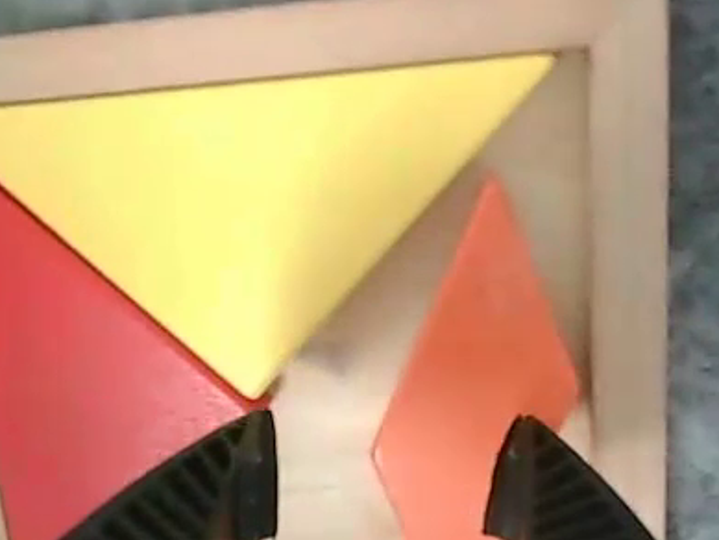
the point at (553, 283) distance to camera = 141 mm
the point at (270, 352) camera range = 145 mm
Euclidean distance the point at (315, 470) to the point at (634, 32) = 92 mm
depth reading for the point at (276, 113) = 138 mm
the point at (291, 324) range from camera = 144 mm
the point at (634, 32) vs the point at (61, 478) nearer = The point at (634, 32)
